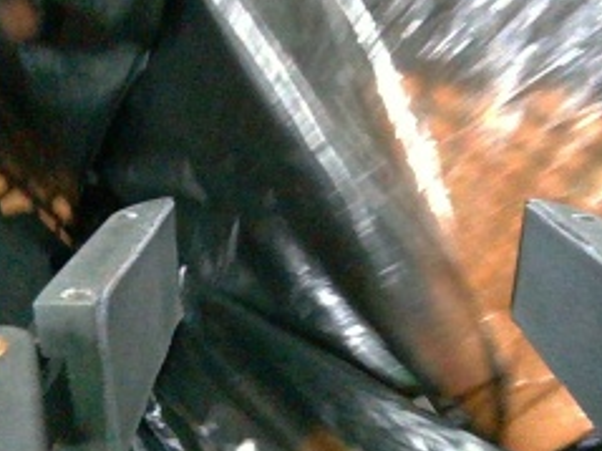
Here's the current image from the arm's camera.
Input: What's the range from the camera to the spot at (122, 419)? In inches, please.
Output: 2.9
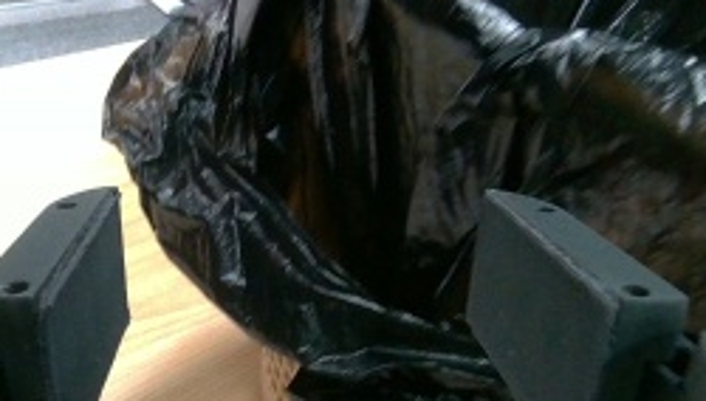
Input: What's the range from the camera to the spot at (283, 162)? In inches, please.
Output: 6.5
